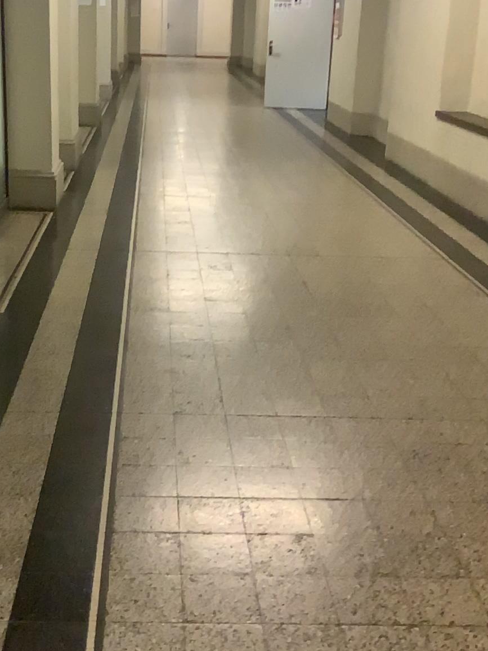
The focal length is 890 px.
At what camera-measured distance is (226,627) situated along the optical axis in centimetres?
233

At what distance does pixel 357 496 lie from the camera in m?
2.98

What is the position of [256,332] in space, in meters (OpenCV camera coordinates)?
(0.06, 0.03, 4.30)

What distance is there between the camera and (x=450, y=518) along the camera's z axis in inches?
114

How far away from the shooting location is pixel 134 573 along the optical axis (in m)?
2.51

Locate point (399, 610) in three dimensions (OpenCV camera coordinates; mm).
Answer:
(406, 745, 2461)

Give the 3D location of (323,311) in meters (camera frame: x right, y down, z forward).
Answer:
(0.40, -0.08, 4.61)

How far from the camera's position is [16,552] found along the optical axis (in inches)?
101

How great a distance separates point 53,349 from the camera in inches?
156

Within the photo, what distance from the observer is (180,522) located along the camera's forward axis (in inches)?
109

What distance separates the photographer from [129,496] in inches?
113

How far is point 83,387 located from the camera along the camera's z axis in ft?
11.9
